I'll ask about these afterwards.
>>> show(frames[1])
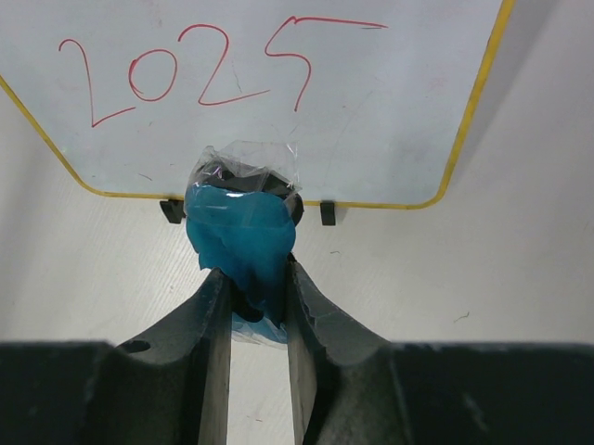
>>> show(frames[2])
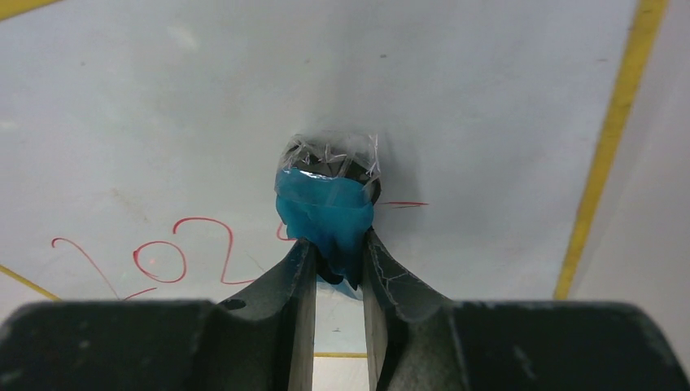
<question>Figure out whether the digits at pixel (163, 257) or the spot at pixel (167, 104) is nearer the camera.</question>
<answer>the spot at pixel (167, 104)</answer>
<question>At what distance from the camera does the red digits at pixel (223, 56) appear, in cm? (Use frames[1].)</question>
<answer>about 25.9 centimeters</answer>
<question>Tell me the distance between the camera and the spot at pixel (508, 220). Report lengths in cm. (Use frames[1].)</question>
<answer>about 39.7 centimeters</answer>
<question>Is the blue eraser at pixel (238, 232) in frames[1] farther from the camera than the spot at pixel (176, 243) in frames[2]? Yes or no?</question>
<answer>no</answer>
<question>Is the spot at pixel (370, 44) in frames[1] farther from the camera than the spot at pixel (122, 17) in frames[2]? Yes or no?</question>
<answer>yes</answer>
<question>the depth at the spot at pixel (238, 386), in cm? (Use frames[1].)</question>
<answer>about 42.6 centimeters</answer>
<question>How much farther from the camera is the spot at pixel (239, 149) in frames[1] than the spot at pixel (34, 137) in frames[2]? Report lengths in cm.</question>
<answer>17.3 centimeters</answer>
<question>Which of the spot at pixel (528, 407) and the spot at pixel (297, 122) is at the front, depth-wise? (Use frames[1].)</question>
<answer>the spot at pixel (528, 407)</answer>
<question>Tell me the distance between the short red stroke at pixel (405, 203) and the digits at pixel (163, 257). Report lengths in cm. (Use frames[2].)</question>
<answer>about 15.4 centimeters</answer>
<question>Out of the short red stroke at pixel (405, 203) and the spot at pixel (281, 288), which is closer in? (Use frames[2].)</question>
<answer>the spot at pixel (281, 288)</answer>
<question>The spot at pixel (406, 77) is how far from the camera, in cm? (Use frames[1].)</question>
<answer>about 26.2 centimeters</answer>
